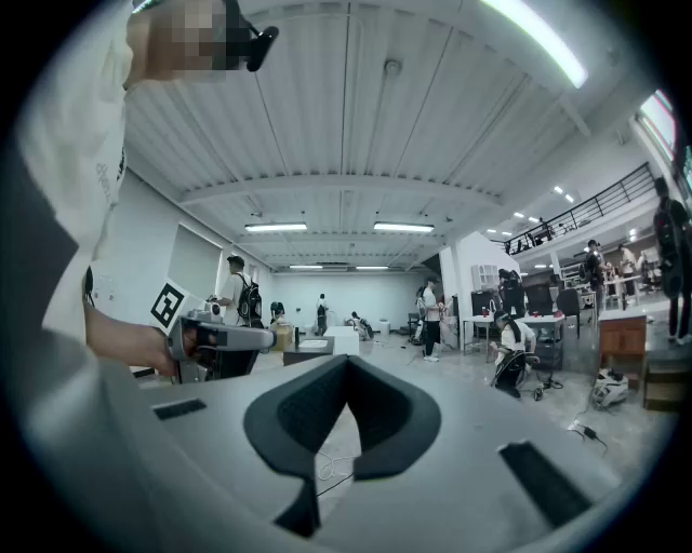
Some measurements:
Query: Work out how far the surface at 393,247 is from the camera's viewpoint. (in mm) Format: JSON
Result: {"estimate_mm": 4706}
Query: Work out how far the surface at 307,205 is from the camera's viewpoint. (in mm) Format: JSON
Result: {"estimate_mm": 2826}
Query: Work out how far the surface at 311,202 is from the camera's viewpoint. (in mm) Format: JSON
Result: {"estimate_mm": 2740}
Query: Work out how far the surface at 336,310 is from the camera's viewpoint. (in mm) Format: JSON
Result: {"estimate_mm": 5058}
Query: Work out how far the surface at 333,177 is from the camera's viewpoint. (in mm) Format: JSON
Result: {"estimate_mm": 2075}
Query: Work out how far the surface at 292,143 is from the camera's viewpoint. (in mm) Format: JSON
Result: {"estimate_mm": 1556}
